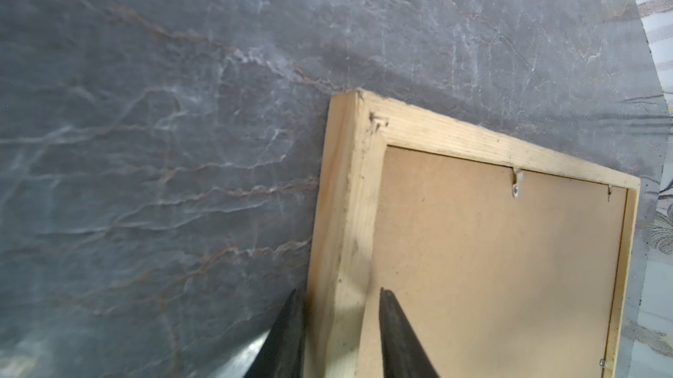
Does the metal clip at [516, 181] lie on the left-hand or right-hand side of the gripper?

right

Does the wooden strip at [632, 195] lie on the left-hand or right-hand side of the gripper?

right

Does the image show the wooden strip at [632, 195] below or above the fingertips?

above

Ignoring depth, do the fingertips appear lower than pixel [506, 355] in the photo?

no

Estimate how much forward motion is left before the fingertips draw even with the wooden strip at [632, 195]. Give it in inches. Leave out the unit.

8.1

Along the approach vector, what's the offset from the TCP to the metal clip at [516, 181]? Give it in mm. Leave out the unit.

79

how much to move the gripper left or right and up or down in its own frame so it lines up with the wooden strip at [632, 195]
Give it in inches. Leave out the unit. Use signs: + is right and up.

(14.8, -4.0)

